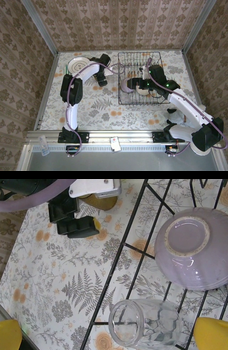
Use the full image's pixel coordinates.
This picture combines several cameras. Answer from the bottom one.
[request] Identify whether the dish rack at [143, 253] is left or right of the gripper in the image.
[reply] I'm going with right.
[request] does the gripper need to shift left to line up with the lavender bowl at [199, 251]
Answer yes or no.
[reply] No
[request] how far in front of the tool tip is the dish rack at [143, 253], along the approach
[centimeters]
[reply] 16.7 centimeters or so.
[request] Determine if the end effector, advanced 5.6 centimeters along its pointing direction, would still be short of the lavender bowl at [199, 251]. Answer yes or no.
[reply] Yes
